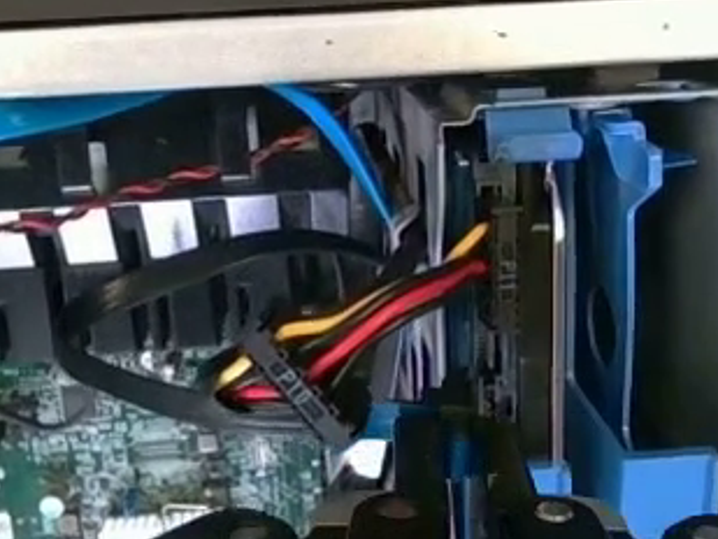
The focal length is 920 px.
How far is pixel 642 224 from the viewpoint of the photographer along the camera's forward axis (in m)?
0.239

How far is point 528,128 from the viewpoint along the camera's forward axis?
16.7 cm

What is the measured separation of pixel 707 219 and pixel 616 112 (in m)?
0.040

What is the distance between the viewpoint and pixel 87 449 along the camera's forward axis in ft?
1.095

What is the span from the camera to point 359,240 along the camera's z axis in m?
0.222

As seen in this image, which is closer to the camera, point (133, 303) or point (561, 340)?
point (561, 340)

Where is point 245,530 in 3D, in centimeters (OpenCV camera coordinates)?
(-1.3, 2.9, 10.6)

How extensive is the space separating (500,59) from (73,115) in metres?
0.074

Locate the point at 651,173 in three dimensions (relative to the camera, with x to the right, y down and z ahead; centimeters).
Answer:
(5.8, -1.9, 17.9)

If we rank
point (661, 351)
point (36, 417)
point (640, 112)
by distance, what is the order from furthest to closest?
point (36, 417), point (661, 351), point (640, 112)

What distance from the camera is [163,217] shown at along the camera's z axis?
0.226 metres

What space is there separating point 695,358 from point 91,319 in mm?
151

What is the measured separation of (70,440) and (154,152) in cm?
15.5

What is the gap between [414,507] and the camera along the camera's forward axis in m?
0.113

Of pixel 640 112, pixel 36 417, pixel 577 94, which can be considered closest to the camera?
pixel 577 94

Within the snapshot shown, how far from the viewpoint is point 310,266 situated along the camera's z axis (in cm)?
23.8

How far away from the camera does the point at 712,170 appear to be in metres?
0.210

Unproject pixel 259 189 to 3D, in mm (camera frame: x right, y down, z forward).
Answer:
(-24, -20, 223)

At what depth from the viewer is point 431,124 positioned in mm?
174

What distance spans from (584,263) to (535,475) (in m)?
0.061

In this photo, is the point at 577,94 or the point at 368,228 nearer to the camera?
the point at 577,94

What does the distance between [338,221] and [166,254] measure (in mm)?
44

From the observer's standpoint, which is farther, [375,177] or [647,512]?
[375,177]
